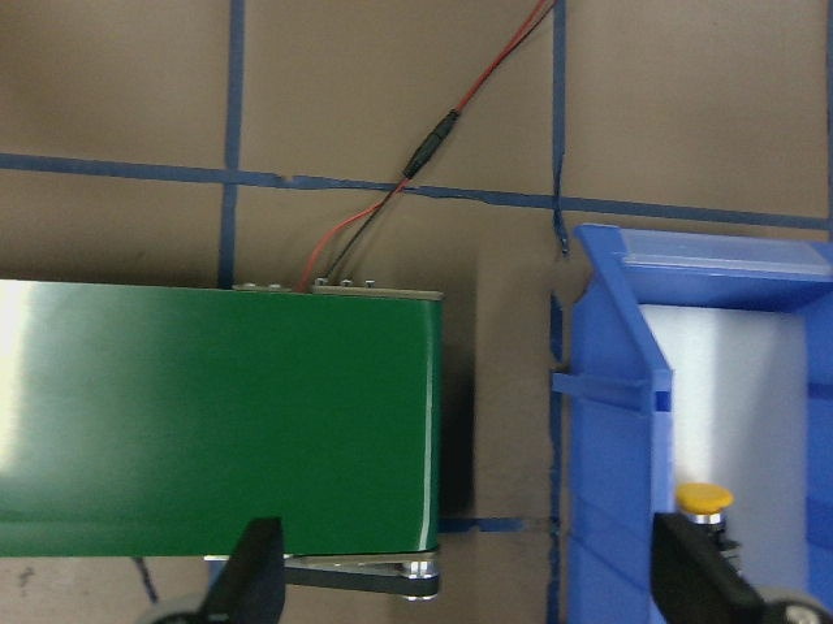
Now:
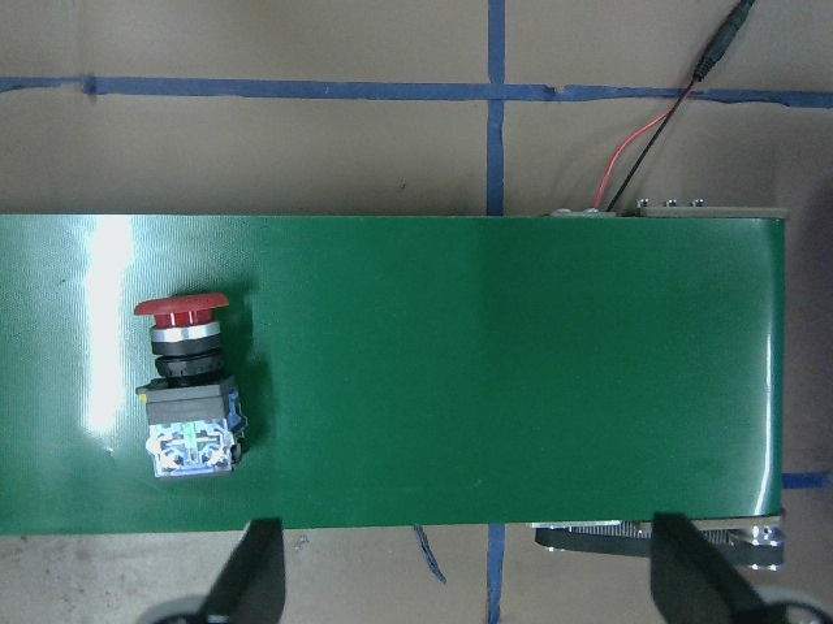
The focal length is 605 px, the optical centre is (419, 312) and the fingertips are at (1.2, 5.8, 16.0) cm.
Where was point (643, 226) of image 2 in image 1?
[311, 302]
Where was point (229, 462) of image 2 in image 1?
out of view
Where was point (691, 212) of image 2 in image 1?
[355, 292]
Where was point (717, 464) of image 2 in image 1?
[378, 506]
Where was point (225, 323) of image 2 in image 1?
out of view
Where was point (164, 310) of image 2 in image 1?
out of view
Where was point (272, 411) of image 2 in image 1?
out of view
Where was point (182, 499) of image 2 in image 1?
out of view
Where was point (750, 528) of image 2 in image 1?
[407, 562]
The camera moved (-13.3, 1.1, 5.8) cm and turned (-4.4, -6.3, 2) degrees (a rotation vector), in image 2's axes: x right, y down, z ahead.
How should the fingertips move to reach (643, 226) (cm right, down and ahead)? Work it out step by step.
In image 1: (311, 302)
Lens distortion: small
With the camera's turn undone = (311, 302) rotated by (4.4, 6.3, -2) degrees = (377, 258)
Disparity in x = 377 − 643 = -266 px
Pixels from centre = 377 − 419 = -42 px
Depth = (focal length × move right − pixels from centre × move ahead) / disparity = (605 × (-13.3) − (-42) × 5.8) / (-266) = (-8046.5 − (-243.6)) / (-266) = -7802.9 / (-266) = 29.3 cm
Right of the camera = (x − centre x) × depth / focal length = (643 − 419) × 29.3 / 605 = 10.8 cm
Down from the camera = (y − centre y) × depth / focal length = (226 − 312) × 29.3 / 605 = -4.2 cm
From the fingertips = (right, down, depth) − fingertips = (10.8, -4.2, 29.3) − (1.2, 5.8, 16.0) = (9.6, -10.0, 13.3) cm
Is that point where the fingertips would close? no
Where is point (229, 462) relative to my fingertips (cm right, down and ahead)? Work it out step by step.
In image 1: out of view, so can't triangulate
Estimated depth ≈ 27.3 cm
Right of the camera = (x − centre x) × depth / focal length = (229 − 419) × 27.3 / 605 = -8.6 cm
Down from the camera = (y − centre y) × depth / focal length = (462 − 312) × 27.3 / 605 = 6.8 cm
From the fingertips = (right, down, depth) − fingertips = (-8.6, 6.8, 27.3) − (1.2, 5.8, 16.0) = (-9.8, 1.0, 11.3) cm
Is that point where the fingertips would close? no
